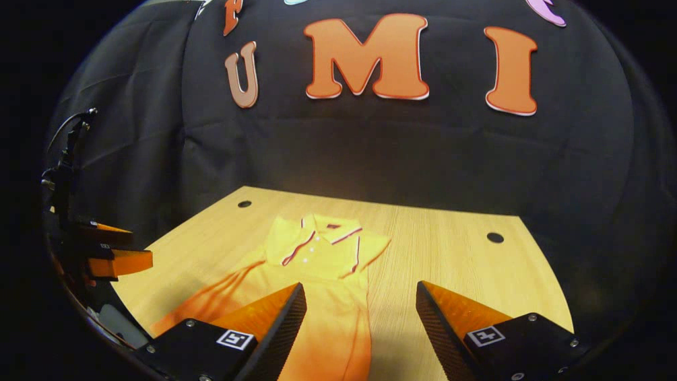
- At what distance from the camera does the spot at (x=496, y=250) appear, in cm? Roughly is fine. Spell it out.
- thirty-nine centimetres
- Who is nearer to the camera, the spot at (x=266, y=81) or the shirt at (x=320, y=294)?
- the shirt at (x=320, y=294)
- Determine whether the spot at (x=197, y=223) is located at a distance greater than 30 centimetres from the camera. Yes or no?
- yes
